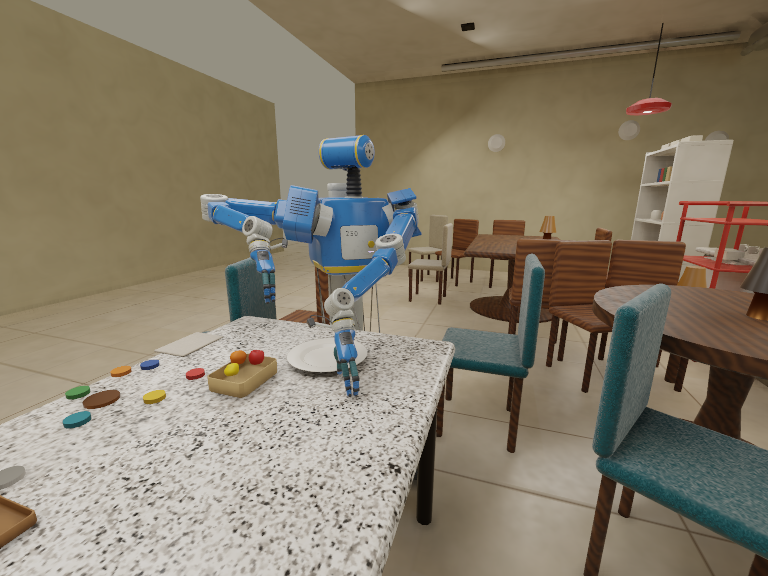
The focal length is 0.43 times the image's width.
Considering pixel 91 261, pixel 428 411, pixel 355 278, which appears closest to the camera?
pixel 428 411

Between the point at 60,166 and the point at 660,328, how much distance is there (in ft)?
19.72

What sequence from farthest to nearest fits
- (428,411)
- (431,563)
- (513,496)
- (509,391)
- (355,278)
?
(509,391) → (513,496) → (431,563) → (355,278) → (428,411)

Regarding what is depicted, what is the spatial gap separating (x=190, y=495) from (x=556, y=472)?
5.451 feet

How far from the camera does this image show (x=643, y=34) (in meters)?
4.49

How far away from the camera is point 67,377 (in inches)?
99.83

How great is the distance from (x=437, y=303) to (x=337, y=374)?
11.350 ft

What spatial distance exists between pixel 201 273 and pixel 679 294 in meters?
6.40

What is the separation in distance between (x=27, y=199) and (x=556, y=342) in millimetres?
5916

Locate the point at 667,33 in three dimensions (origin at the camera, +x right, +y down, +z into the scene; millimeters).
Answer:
(3632, -3260, 4459)

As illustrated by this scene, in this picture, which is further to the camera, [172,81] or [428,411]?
[172,81]

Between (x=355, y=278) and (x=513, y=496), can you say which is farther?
(x=513, y=496)

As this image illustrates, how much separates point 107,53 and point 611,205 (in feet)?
25.04

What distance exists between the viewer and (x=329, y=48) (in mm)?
4950

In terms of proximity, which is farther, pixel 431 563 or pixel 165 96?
pixel 165 96

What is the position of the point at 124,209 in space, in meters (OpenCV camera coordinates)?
(-3.741, -1.132, 5.018)

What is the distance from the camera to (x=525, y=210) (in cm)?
602.4

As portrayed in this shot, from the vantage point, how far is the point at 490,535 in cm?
135.5

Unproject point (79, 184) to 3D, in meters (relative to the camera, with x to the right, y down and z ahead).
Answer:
(-3.904, -1.327, 4.463)

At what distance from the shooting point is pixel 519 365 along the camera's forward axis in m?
1.69

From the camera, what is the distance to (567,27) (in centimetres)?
431.7

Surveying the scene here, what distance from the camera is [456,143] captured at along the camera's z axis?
6.13 meters

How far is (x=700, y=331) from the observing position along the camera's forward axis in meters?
1.34
